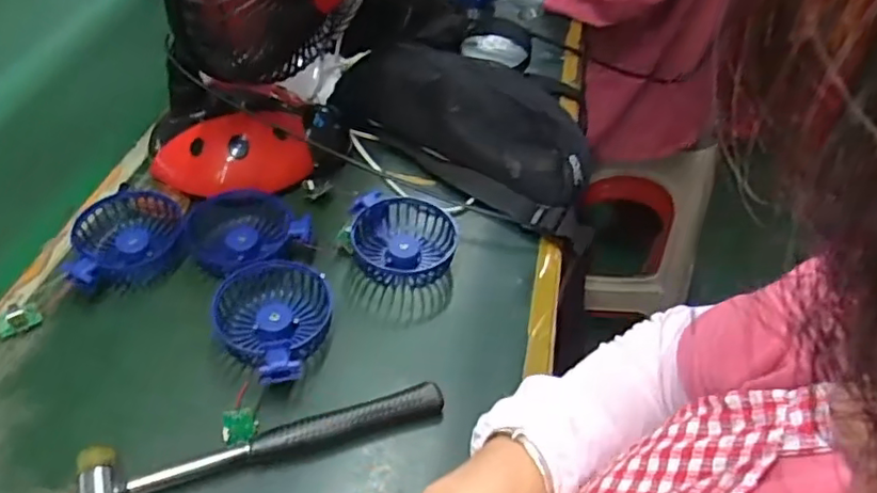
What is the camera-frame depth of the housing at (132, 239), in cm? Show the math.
Edges: (69, 239), (184, 239)
True size across the line of sight ≈ 9.9 cm
Size in pixels = 184 - 69 = 115 px
Focal length ≈ 640 px
Distance = focal length · true size / size in pixels = 640 · 9.9 / 115 = 55.1 cm
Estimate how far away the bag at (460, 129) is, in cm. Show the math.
Edges: (333, 94), (589, 238)
True size across the line of sight ≈ 29.9 cm
Size in pixels = √((589 - 333)² + (238 - 94)²) = 294 px
Distance = focal length · true size / size in pixels = 640 · 29.9 / 294 = 65.1 cm
